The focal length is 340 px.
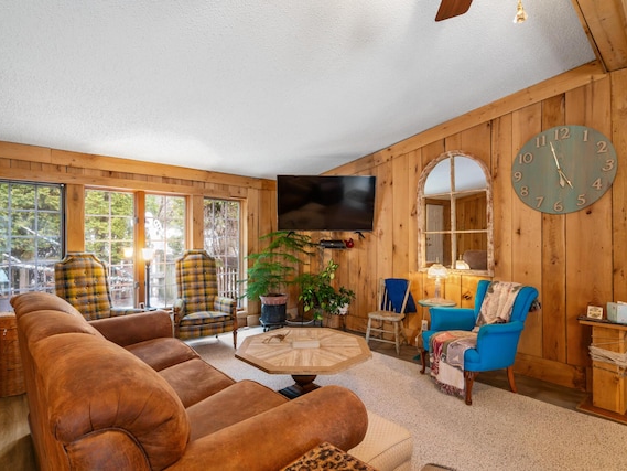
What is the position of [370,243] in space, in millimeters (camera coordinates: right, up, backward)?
(810, -108, -4817)

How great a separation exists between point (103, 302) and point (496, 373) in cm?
409

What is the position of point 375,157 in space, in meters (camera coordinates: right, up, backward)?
(0.86, 1.09, -4.75)

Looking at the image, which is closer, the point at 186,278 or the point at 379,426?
the point at 379,426

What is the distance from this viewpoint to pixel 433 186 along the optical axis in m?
4.10

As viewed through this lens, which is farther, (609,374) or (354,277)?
(354,277)

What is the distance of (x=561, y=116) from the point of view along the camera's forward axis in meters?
3.15

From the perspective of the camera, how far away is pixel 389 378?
3.17 metres

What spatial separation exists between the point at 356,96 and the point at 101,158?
9.77ft

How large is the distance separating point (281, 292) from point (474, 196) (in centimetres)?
317

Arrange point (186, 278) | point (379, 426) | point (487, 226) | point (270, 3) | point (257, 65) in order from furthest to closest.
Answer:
point (186, 278)
point (487, 226)
point (257, 65)
point (270, 3)
point (379, 426)

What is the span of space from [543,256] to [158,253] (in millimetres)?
4433

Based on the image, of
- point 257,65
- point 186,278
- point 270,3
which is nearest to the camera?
point 270,3

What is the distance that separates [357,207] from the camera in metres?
4.69

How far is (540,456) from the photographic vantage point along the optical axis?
2.05 metres

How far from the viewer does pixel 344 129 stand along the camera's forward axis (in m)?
3.85

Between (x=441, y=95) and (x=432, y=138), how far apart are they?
815mm

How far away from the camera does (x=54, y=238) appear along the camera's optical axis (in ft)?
12.2

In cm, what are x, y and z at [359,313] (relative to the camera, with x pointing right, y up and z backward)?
(67, -113, -493)

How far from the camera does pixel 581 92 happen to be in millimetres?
3037

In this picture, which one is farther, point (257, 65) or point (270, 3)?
point (257, 65)

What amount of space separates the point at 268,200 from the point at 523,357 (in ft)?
13.1

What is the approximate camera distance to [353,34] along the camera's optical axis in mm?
2314
